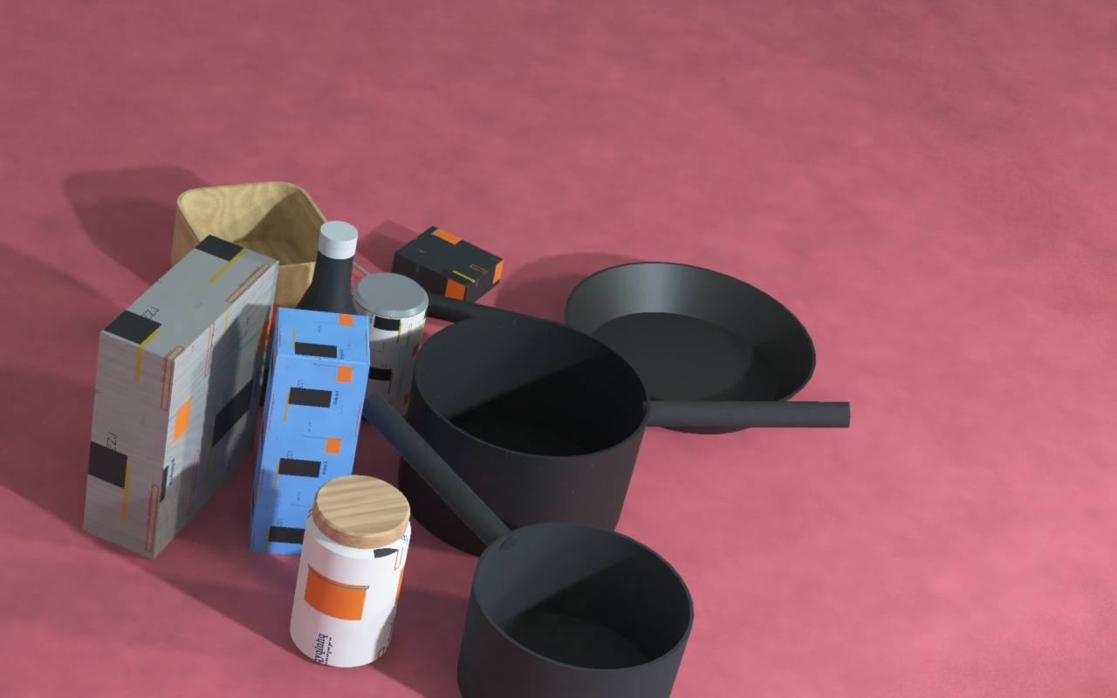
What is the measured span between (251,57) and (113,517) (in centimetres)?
84.1

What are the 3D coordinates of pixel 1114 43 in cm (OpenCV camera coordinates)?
(71.4, -39.3, 299.9)

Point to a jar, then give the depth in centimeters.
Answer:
[350,571], 172.8 centimeters

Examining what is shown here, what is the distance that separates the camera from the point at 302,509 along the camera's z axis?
1.859 m

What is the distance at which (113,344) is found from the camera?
1756 mm

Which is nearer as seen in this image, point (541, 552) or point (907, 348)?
point (541, 552)

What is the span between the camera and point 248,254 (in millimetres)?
1877

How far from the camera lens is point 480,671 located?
5.737ft

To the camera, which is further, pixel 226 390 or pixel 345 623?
pixel 226 390

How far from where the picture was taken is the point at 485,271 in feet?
7.316

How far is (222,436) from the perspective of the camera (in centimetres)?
189.9

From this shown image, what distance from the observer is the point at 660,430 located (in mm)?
2121

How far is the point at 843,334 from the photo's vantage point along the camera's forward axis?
90.94 inches

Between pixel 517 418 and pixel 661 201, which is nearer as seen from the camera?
pixel 517 418

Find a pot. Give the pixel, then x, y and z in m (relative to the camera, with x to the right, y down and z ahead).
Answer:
(555, 598), at (-0.002, 0.200, 1.871)

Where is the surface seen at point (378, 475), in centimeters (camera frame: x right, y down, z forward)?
(-15.4, 10.8, 199.2)

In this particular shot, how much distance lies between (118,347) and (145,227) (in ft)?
1.645

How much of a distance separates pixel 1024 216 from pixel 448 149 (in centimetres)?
64.3

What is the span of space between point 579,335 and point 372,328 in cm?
17.9
